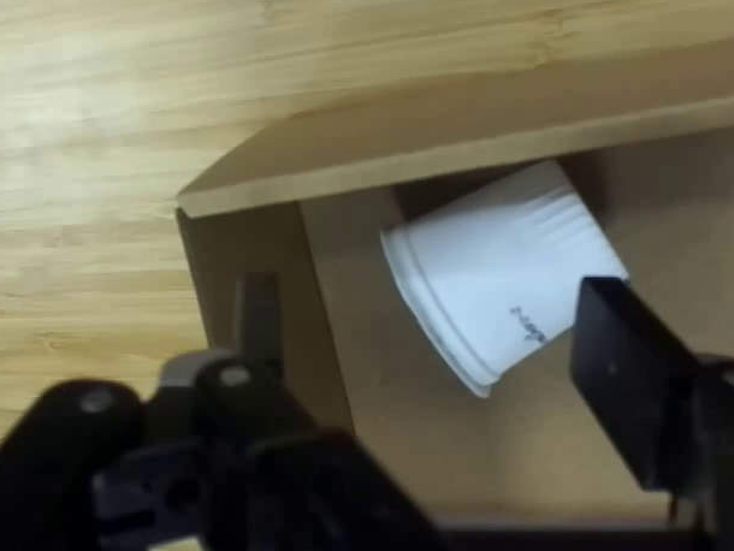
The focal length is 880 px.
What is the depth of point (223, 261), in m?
0.214
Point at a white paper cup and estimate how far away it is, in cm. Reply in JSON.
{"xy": [491, 260], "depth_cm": 20.7}
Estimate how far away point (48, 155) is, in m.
0.286
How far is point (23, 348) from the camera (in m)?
0.316
